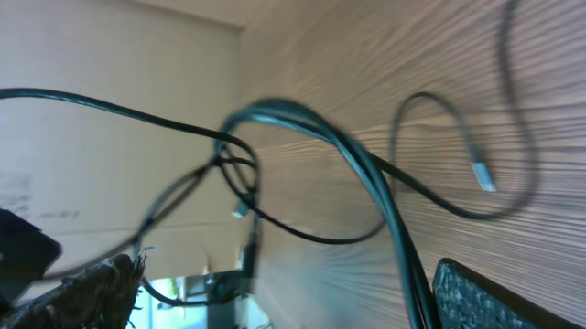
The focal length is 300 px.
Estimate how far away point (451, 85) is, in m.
0.292
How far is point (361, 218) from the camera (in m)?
0.415
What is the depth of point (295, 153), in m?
0.600
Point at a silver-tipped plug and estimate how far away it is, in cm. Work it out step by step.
Location: (479, 165)
Edges: (477, 163), (490, 191)
Span in the image = sqrt((490 - 477)^2 + (191 - 163)^2) = 31 px
Actual span: about 2.7 cm
Distance from the camera = focal length * actual span / span in the image = 300 * 2.7 / 31 = 26.1 cm
